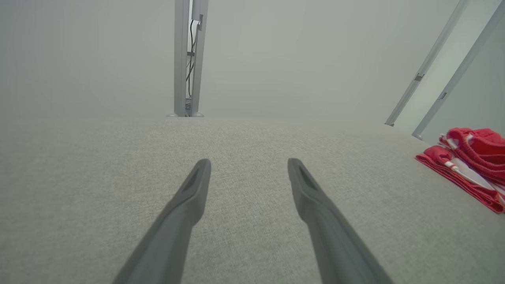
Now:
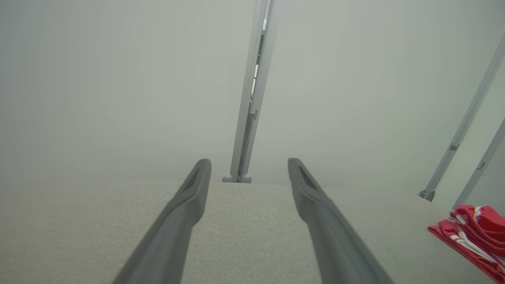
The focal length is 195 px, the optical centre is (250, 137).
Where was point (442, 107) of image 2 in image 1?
[418, 29]
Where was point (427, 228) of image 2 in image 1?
[416, 156]
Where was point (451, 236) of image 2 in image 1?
[446, 163]
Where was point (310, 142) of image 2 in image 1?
[275, 69]
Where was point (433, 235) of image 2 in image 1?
[423, 164]
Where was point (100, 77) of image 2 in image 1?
out of view
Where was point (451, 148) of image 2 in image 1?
[416, 78]
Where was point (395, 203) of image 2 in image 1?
[374, 132]
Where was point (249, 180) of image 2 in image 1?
[202, 119]
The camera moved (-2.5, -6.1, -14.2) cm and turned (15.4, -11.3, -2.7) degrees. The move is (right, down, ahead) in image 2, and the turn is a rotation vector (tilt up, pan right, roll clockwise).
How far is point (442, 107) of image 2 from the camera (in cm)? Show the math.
Match in image 1: (418, 29)
Lens distortion: too large to triangulate
Estimated depth ≈ 77.0 cm
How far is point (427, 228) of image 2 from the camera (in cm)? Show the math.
Match in image 1: (416, 156)
Lens distortion: too large to triangulate
Estimated depth ≈ 39.4 cm
